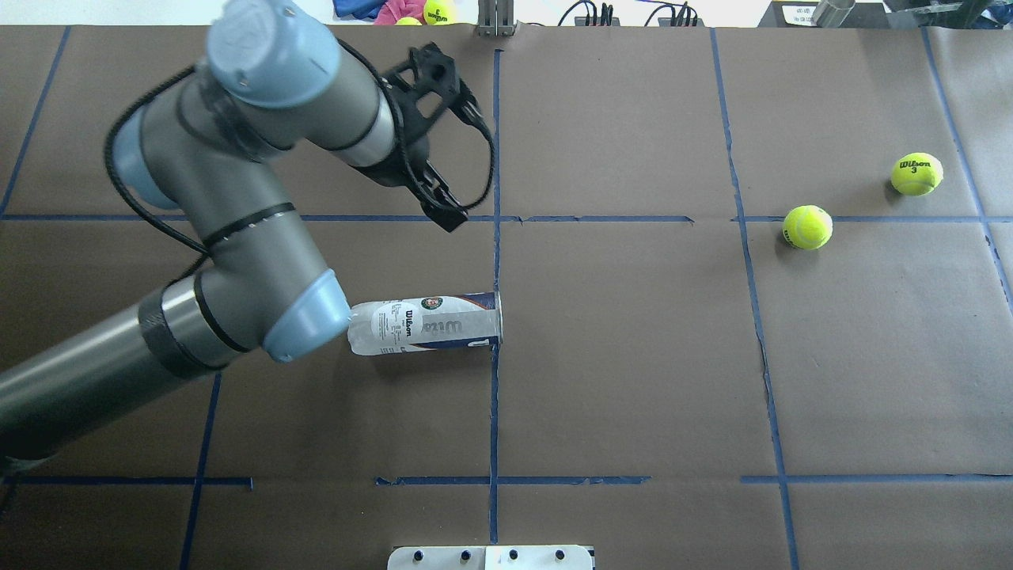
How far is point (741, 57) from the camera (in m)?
1.020
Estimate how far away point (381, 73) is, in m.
0.995
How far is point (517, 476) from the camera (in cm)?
75.9
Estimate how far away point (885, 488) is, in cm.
75.8
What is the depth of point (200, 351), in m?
0.429
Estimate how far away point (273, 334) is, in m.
0.430
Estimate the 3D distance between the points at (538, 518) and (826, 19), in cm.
106.8
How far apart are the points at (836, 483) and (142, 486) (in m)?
0.942
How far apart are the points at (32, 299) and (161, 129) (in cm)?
65.1
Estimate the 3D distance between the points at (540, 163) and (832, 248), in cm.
49.0
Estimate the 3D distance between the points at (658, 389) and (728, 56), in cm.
64.1
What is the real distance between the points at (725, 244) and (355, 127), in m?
0.651
